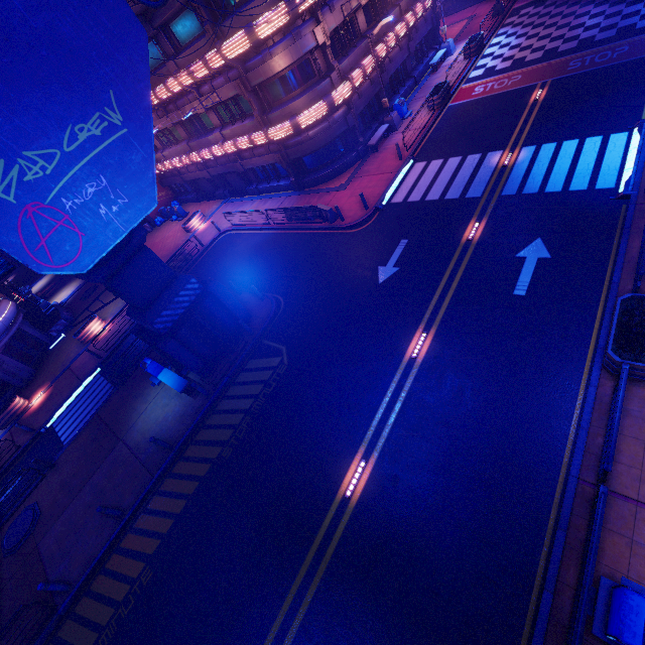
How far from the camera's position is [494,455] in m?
8.79

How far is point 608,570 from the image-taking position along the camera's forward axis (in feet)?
21.5

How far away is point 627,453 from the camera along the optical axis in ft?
24.6

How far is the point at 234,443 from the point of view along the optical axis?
12.9m

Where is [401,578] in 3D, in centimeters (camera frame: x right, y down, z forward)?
(198, 641, 805)

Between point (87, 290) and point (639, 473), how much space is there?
132 feet

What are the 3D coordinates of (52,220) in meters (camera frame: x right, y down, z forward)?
(-7.36, -2.79, 8.80)

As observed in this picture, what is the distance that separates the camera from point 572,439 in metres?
8.23

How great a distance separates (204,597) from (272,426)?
5383 millimetres

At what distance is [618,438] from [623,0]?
29.8 m

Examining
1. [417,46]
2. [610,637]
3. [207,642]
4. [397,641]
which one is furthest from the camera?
[417,46]

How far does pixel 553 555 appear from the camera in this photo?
7004 millimetres

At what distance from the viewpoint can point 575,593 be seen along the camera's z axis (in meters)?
6.52

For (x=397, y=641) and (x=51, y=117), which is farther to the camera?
(x=51, y=117)

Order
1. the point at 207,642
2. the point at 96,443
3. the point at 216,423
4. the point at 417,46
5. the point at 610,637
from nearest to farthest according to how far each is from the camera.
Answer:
the point at 610,637 < the point at 207,642 < the point at 216,423 < the point at 96,443 < the point at 417,46

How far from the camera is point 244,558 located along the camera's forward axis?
10.0 metres

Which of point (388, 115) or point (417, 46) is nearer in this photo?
point (388, 115)

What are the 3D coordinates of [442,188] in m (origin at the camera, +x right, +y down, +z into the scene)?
(6.39, -7.08, 17.11)

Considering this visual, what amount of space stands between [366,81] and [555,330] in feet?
70.3

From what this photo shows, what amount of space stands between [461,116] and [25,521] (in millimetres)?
32872

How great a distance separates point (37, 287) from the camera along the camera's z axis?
42.6 metres

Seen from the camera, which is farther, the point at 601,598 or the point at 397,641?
the point at 397,641

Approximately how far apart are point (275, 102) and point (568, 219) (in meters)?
17.7
